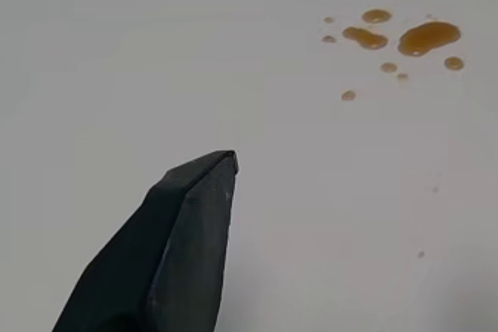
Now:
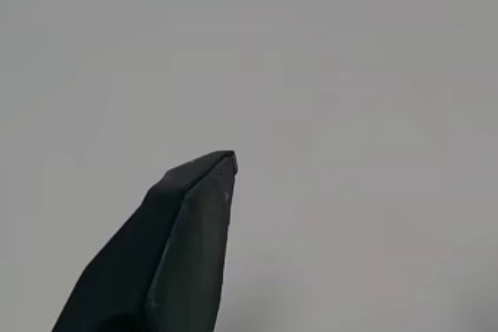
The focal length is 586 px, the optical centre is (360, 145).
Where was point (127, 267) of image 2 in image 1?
on the gripper
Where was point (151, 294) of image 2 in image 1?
on the gripper
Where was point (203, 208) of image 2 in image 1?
on the gripper
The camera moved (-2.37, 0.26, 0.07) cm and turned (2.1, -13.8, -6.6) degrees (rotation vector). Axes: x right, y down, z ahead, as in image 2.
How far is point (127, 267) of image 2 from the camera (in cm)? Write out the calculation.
In image 1: it moves with the camera, so can't triangulate
Depth by eye ≈ 7.9 cm
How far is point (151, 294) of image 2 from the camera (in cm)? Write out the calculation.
In image 1: it moves with the camera, so can't triangulate
Depth by eye ≈ 7.5 cm
